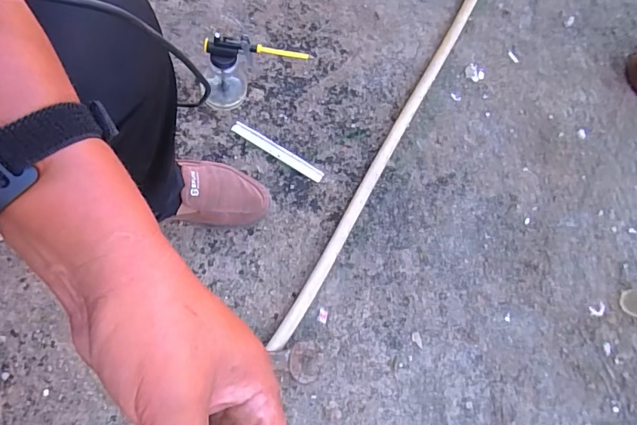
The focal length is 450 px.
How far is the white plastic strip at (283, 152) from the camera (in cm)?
77.9
